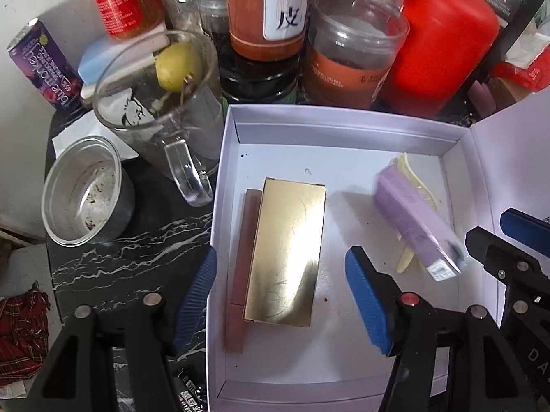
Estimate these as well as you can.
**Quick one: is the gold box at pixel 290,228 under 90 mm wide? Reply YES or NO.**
YES

